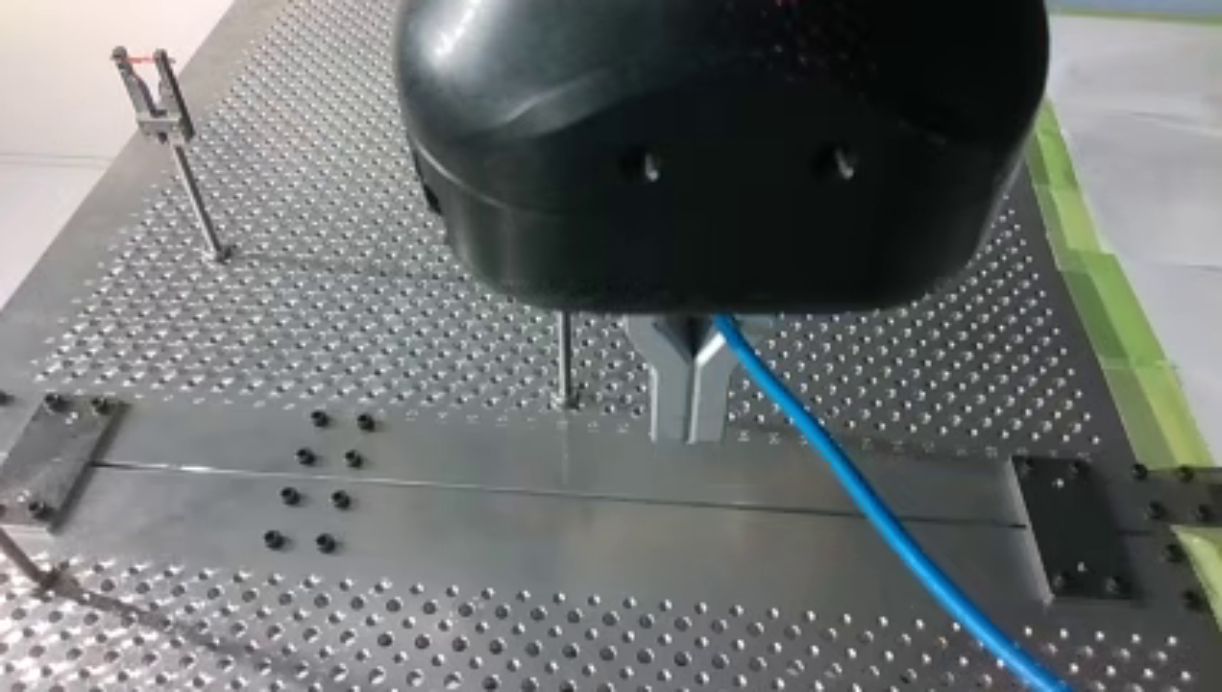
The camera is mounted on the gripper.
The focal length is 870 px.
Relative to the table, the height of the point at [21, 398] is 0.0 inches.
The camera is 17.8 inches above the table.
